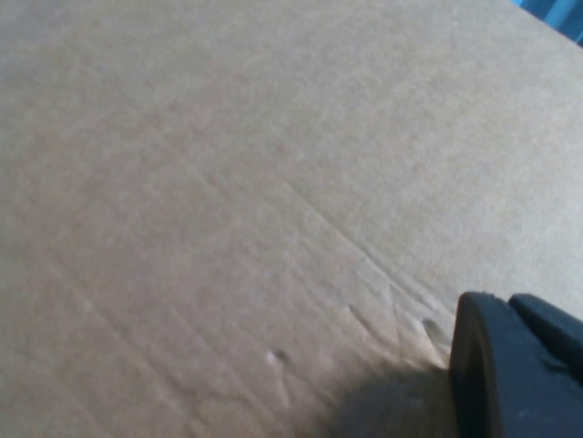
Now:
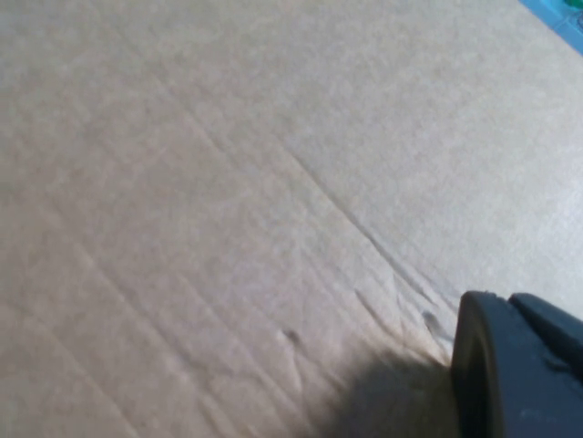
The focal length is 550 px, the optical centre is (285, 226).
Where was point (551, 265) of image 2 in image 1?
[562, 262]
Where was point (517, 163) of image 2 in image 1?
[522, 164]
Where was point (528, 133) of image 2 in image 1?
[534, 133]
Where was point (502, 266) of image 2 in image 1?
[507, 268]
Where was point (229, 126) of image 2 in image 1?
[223, 160]
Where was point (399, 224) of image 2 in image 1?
[395, 235]
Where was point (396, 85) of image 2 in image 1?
[390, 102]
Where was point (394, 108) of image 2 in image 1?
[389, 124]
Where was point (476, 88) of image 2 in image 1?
[476, 95]
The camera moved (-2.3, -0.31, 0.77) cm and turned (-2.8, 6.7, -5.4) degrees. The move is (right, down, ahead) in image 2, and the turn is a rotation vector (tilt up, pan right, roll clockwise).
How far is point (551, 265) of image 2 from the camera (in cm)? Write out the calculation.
Match in image 1: (562, 262)
Lens distortion: small
Corrected for the turn = (562, 262) rotated by (2.8, -6.7, 5.4) degrees = (482, 256)
Disparity in x = 482 - 551 = -69 px
Pixels from centre = 482 - 285 = 197 px
Depth = (focal length * move right - pixels from centre * move ahead) / disparity = (550 * (-2.3) - 197 * 0.77) / (-69) = (-1265 - 151.69) / (-69) = -1416.69 / (-69) = 20.5 cm
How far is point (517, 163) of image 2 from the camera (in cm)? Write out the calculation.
Match in image 1: (522, 164)
Lens distortion: small
Corrected for the turn = (522, 164) rotated by (2.8, -6.7, 5.4) degrees = (456, 159)
Disparity in x = 456 - 517 = -61 px
Pixels from centre = 456 - 285 = 171 px
Depth = (focal length * move right - pixels from centre * move ahead) / disparity = (550 * (-2.3) - 171 * 0.77) / (-61) = (-1265 - 131.67) / (-61) = -1396.67 / (-61) = 22.9 cm
